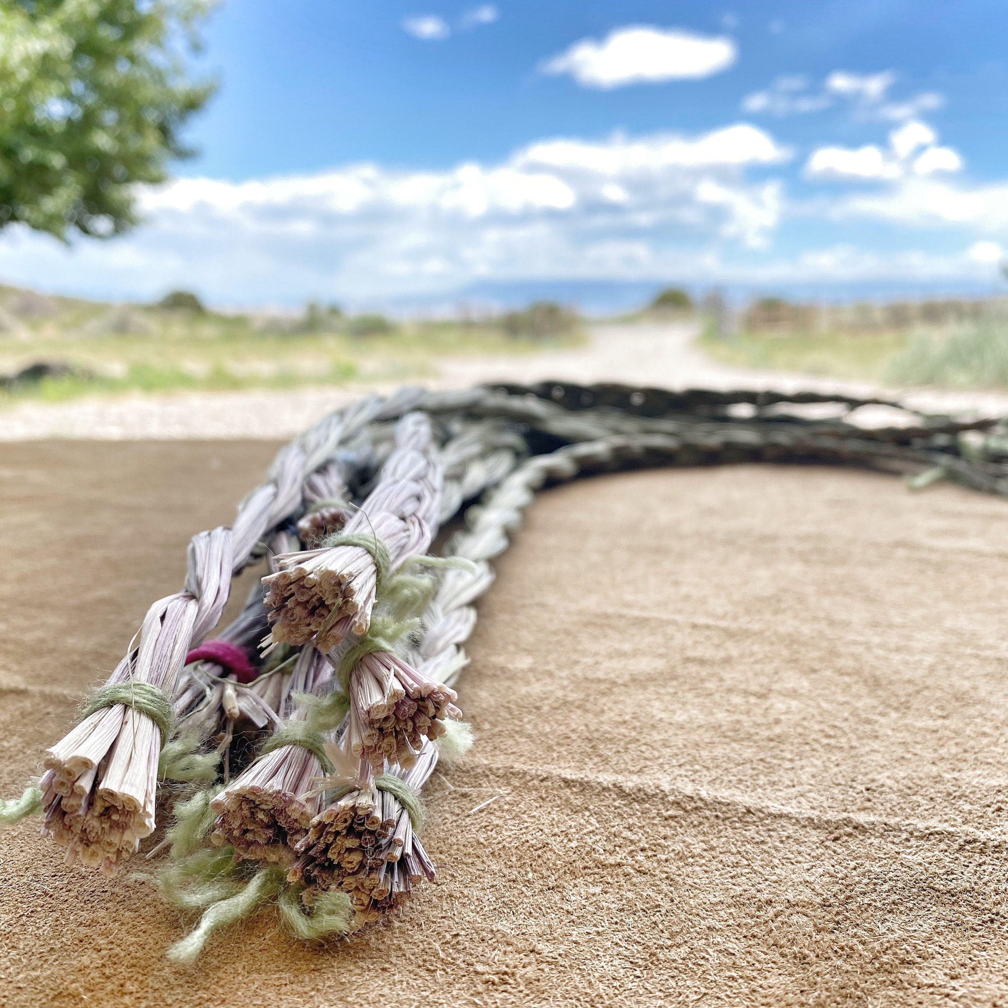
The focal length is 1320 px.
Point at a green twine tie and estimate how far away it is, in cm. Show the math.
Location: (135, 701)
Opposite edges: (94, 694), (170, 712)
Apparent size = sqrt((170 - 94)^2 + (712 - 694)^2) = 78 px
Real size: about 1.9 cm
Depth = focal length * real size / apparent size = 1320 * 1.9 / 78 = 32.2 cm
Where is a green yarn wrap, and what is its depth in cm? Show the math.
Location: (229, 912)
Opposite edges: (170, 959), (282, 869)
Apparent size = sqrt((282 - 170)^2 + (959 - 869)^2) = 144 px
Real size: about 3.4 cm
Depth = focal length * real size / apparent size = 1320 * 3.4 / 144 = 31.2 cm
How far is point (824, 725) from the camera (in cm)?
33.9
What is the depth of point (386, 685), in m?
0.315
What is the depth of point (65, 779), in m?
0.310
